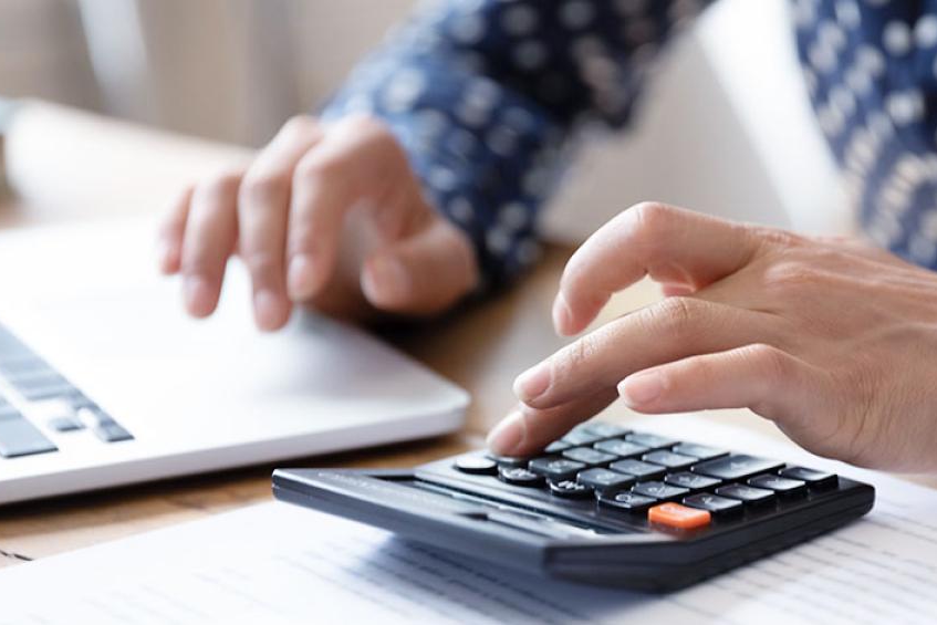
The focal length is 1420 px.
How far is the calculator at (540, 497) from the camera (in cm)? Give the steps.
Opposite edges: (274, 475), (875, 497)
Physical span ~ 18.8 cm
Span in the image = sqrt((875 - 274)**2 + (497 - 475)**2) = 601 px
Depth = focal length * physical span / span in the image = 1420 * 18.8 / 601 = 44.4 cm
